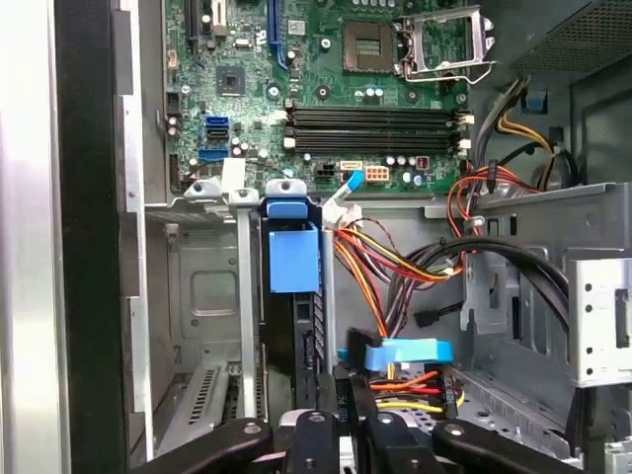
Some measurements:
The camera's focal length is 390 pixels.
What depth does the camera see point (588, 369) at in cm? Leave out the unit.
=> 18.2
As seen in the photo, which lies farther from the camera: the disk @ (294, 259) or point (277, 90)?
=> point (277, 90)
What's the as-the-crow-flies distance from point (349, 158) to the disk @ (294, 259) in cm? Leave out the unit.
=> 16.6
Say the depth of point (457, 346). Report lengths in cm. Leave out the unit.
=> 34.2
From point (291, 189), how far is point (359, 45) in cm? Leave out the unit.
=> 20.7
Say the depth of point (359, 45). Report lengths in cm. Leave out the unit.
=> 31.2
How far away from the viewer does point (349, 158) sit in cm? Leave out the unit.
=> 31.1
